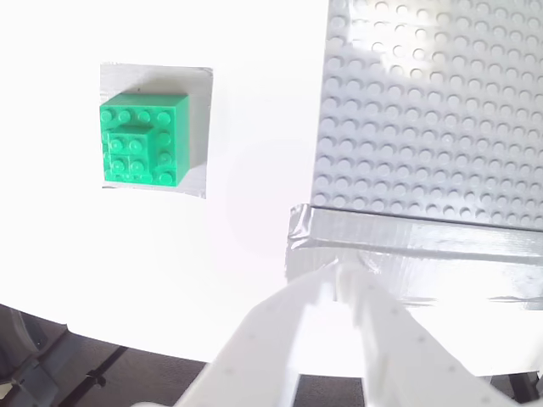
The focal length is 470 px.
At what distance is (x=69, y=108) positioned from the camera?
0.18m

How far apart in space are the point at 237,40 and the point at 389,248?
11.0cm

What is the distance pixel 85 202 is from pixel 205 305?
0.08 m

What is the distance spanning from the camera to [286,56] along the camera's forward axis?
0.17 meters

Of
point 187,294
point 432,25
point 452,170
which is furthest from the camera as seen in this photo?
point 187,294

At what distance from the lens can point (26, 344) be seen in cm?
32.1

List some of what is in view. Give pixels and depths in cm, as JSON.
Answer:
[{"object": "grey baseplate", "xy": [424, 111], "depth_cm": 17.7}]

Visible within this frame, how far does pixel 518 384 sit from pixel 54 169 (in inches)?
12.24

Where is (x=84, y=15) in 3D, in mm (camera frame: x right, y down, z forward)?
(-92, -74, 166)

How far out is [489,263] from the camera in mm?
202

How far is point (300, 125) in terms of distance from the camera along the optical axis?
183 mm

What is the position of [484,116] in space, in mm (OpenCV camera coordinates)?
(77, -29, 176)

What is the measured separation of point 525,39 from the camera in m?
0.16

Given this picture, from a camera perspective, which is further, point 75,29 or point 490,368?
point 490,368

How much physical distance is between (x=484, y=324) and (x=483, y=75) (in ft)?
0.43

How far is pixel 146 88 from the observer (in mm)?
180

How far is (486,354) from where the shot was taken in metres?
0.23

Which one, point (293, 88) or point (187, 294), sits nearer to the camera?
point (293, 88)
